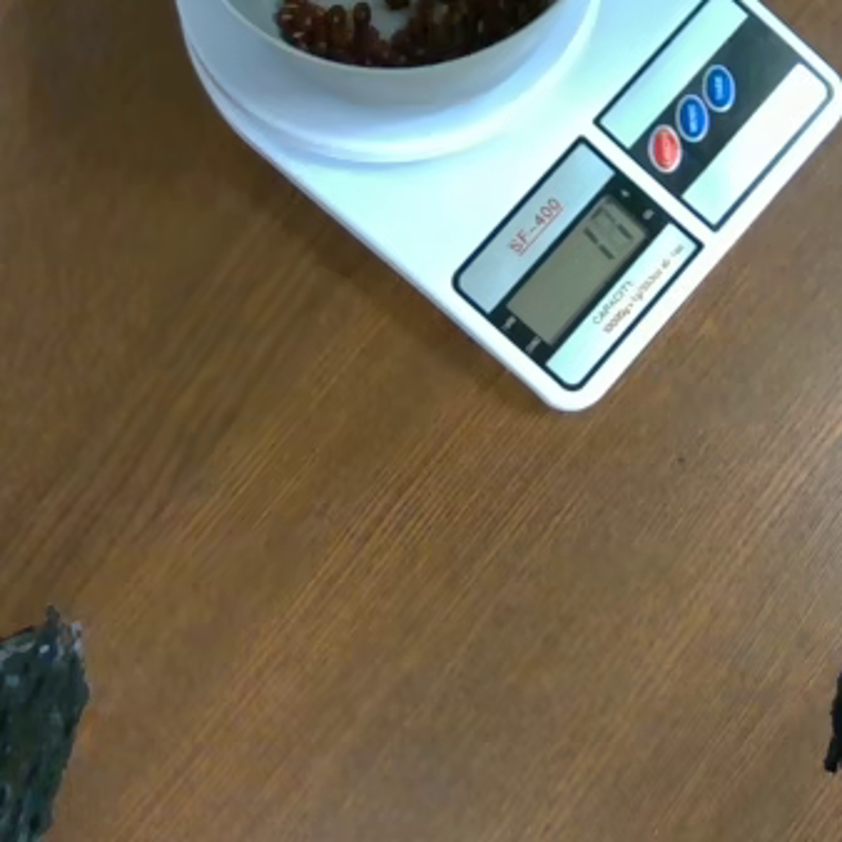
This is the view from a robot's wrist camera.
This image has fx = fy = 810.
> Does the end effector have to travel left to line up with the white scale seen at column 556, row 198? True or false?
false
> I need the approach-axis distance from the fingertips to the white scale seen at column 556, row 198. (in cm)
20.2 centimetres
